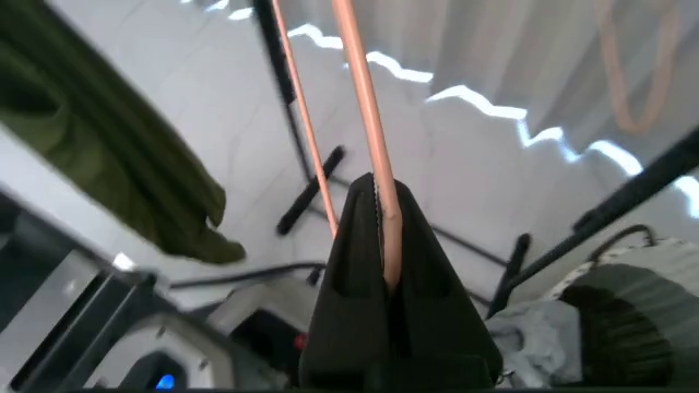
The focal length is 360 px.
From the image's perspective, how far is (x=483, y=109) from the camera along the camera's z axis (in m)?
1.409

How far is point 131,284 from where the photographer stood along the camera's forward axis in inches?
16.01

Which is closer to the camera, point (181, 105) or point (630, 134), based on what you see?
point (630, 134)

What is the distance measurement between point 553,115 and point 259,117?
111.7 centimetres

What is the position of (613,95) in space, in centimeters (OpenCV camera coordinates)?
(81.6, -31.0, 106.2)

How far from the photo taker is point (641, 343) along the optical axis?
892 millimetres

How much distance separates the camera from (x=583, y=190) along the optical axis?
1.225m

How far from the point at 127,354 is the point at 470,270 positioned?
3.211ft

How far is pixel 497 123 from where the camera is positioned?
137.5 cm

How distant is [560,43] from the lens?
1064 mm

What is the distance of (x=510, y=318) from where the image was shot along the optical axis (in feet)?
1.926

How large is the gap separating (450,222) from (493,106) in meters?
0.535

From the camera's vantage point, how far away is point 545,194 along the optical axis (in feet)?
4.025

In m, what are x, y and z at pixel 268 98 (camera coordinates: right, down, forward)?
(-0.336, -0.421, 1.512)

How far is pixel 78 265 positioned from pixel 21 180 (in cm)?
141.9

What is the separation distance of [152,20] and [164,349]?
1987 mm

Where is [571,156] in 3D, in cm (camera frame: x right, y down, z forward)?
(83.1, -14.8, 128.6)

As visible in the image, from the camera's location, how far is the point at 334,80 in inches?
60.76

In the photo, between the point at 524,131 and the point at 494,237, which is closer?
the point at 494,237

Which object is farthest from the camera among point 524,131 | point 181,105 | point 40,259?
point 181,105

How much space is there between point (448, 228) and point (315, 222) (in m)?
0.455

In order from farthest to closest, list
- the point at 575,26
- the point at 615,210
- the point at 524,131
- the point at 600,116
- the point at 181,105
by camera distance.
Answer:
the point at 181,105
the point at 524,131
the point at 600,116
the point at 575,26
the point at 615,210

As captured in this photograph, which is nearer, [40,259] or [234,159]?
[40,259]
